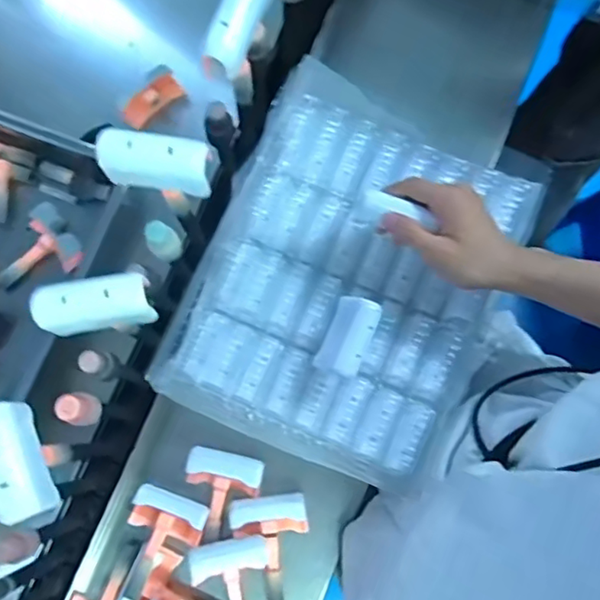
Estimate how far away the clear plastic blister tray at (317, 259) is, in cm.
57.2
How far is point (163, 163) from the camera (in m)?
0.393
